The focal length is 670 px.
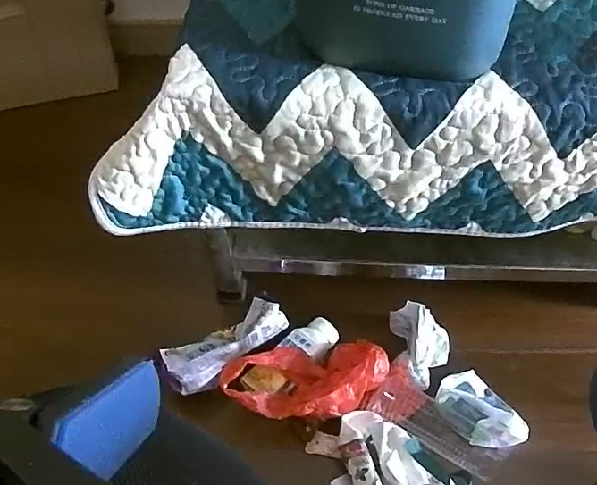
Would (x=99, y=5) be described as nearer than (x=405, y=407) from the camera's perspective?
No

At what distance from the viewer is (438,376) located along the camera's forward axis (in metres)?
0.848

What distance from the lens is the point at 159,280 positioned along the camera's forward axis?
37.35 inches

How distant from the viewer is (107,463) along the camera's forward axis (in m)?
0.115

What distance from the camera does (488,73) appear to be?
1.946ft

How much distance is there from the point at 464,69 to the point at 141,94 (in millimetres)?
747

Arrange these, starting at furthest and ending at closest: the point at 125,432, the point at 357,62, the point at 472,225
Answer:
the point at 472,225 → the point at 357,62 → the point at 125,432

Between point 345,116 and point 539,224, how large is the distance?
270mm

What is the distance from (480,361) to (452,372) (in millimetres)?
44

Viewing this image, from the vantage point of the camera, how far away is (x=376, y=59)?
583 millimetres

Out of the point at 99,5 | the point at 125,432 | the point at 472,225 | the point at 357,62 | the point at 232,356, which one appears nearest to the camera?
the point at 125,432

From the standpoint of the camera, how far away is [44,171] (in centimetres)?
107.7

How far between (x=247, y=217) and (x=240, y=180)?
57 millimetres

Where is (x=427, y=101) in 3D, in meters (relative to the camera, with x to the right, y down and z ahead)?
(0.115, -0.127, 0.583)

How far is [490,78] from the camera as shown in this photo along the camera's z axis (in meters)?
0.591

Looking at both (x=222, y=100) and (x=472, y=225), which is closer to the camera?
(x=222, y=100)

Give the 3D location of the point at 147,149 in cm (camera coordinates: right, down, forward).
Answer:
(-14.6, -8.7, 62.6)

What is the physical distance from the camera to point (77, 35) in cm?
106.2

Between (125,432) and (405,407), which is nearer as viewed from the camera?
(125,432)

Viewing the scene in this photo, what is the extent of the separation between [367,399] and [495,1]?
47.9 cm

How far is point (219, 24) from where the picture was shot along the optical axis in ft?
2.134

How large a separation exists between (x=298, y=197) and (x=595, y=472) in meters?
0.510

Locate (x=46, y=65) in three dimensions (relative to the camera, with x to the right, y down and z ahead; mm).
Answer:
(-453, -305, 1097)
